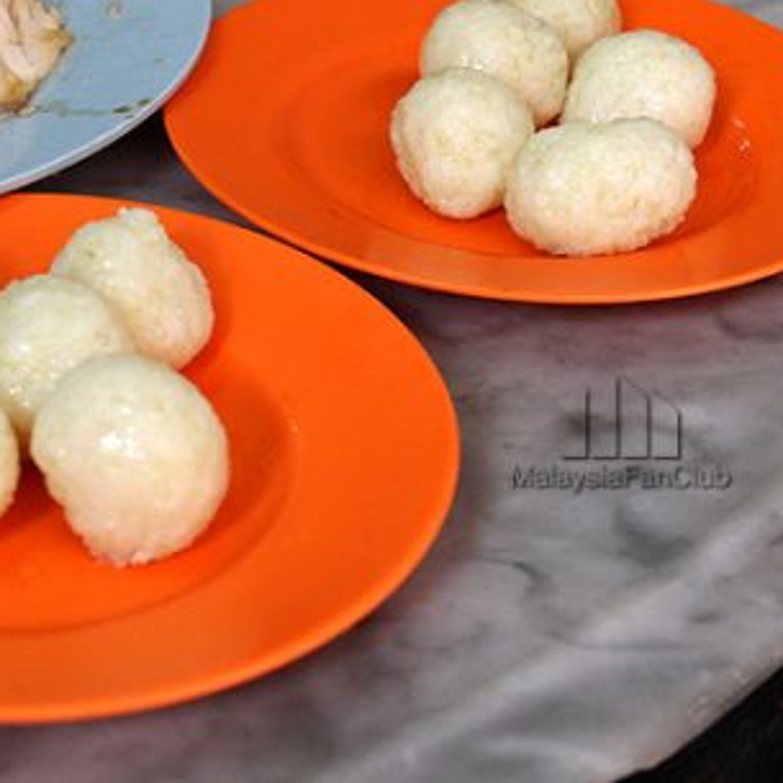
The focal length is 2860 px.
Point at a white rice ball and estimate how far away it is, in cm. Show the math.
Position in the image: (132, 458)
Endpoints: (86, 363), (178, 550)
Span in pixels = sqrt((178 - 86)^2 + (550 - 363)^2) = 208 px
Actual span: about 4.2 cm
Distance = focal length * actual span / span in pixels = 2860 * 4.2 / 208 = 57.8 cm
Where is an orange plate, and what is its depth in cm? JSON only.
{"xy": [29, 581], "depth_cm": 58.2}
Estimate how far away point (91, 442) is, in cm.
57.4
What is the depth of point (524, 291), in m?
0.644
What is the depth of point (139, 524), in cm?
57.5
